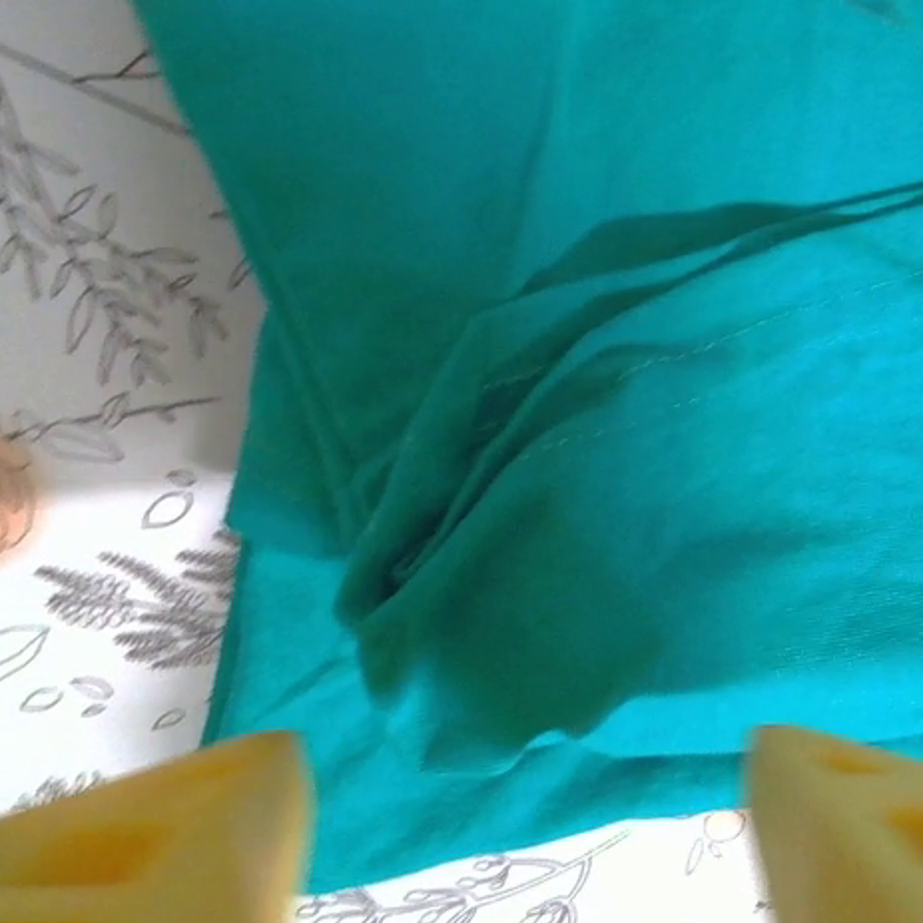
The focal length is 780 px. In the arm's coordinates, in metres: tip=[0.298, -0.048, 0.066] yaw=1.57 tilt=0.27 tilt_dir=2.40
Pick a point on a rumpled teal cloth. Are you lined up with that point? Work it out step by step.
Rumpled teal cloth: at (764, 399)
Going straight down, the gripper lands at: (479, 625)
Error right in the picture ≈ 0.053 m
Error up in the picture ≈ 0.035 m
Picture right, in the arm's axes = (cos(yaw), sin(yaw)) = (cos(1.57), sin(1.57)) = (0.001, 1.000)
Picture up, in the arm's axes = (-sin(yaw), cos(yaw)) = (-1.000, 0.001)
Move = error right × picture right + error up × picture up = 0.053 × (0.001, 1.000) + 0.035 × (-1.000, 0.001) = (-0.035, 0.053) m
Goal = tip + move = (0.298, -0.048) + (-0.035, 0.053) = (0.263, 0.005) m
Distance to move = √((-0.035)² + 0.053²) = 0.064 m
Lined up (within 0.02 m)? 0.064 ≥ 0.02, so no
